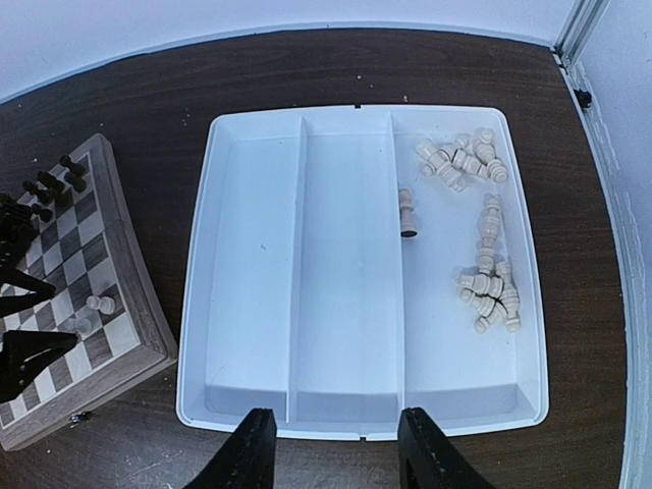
(1) How far does the hand need to go straight ahead to be even with the tiny cream-white pawn at (105, 305)?
Options: 8 cm | 15 cm
Solution: 15 cm
(2) If we only count the gripper's forward direction, how far is the white three-compartment tray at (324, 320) from the fingertips?
Options: 16 cm | 8 cm
Solution: 16 cm
(3) Relative to the hand, does the tiny cream-white pawn at (105, 305) fall on the left or right?
Options: left | right
Solution: left
